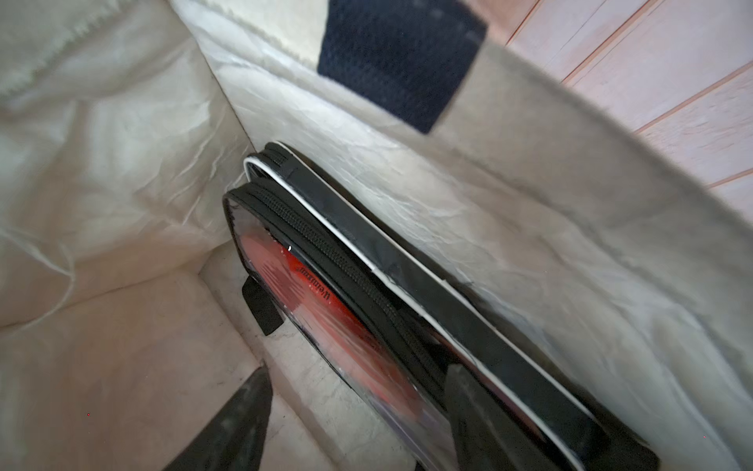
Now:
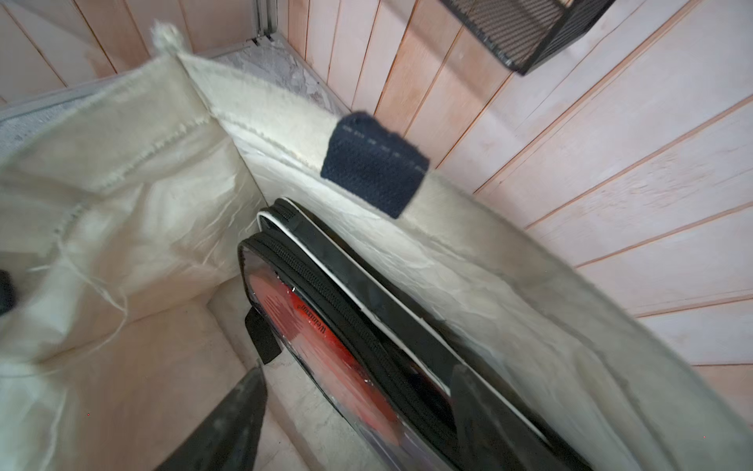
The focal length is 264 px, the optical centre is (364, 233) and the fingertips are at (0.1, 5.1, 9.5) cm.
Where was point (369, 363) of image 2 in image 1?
[383, 331]
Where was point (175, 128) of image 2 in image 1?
[101, 1]
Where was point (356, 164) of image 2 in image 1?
[371, 39]
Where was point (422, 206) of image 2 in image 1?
[469, 109]
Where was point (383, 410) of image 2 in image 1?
[397, 381]
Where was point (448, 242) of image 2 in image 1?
[500, 167]
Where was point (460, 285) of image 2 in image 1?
[501, 235]
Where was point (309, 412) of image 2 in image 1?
[315, 384]
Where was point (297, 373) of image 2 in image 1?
[301, 344]
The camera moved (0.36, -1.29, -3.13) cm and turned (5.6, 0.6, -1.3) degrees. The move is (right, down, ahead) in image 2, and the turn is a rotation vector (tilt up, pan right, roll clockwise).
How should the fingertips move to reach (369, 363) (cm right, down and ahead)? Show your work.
Same point in image 1: (383, 331)
Lens distortion: small
Corrected for the turn = (383, 331) rotated by (-5.6, -0.6, 1.3) degrees = (378, 362)
Disparity in x = 378 - 369 = 9 px, too small to triangulate
Depth by eye ≈ 15.1 cm
Right of the camera ≈ 0.3 cm
Down from the camera ≈ 6.9 cm
From the fingertips = (right, down, depth) - fingertips = (0.3, 6.9, 15.1) - (0.1, 5.1, 9.5) = (0.2, 1.8, 5.6) cm
If I closed now, would that point be between the fingertips? no
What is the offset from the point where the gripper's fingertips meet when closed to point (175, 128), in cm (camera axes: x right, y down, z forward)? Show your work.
Same point in image 1: (101, 1)
Lens distortion: small
Corrected for the turn = (101, 1) rotated by (-5.6, -0.6, 1.3) degrees = (121, 36)
Disparity in y = 36 - 128 = -92 px
Pixels from centre = 36 - 233 = -197 px
Depth = (focal length * move down - pixels from centre * move ahead) / disparity = (264 * (-1.29) - (-197) * (-3.13)) / (-92) = (-340.56 - 616.61) / (-92) = -957.17 / (-92) = 10.4 cm
Right of the camera ≈ -7.5 cm
Down from the camera ≈ -3.9 cm
From the fingertips = (right, down, depth) - fingertips = (-7.5, -3.9, 10.4) - (0.1, 5.1, 9.5) = (-7.6, -9.0, 0.9) cm
If I closed now, would that point be between the fingertips? no
